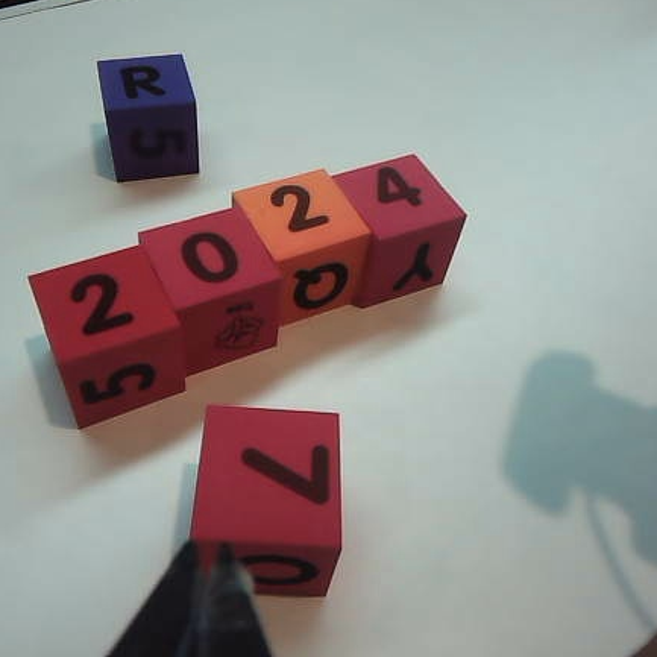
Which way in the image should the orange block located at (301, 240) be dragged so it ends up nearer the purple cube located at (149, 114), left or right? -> Left.
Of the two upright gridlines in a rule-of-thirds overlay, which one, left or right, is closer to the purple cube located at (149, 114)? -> Left.
